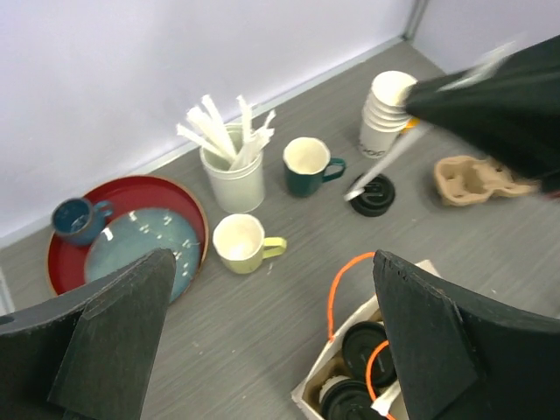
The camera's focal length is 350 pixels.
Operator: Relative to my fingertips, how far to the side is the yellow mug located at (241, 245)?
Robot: 0.059 m left.
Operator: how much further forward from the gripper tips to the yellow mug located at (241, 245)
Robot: Around 0.243 m.
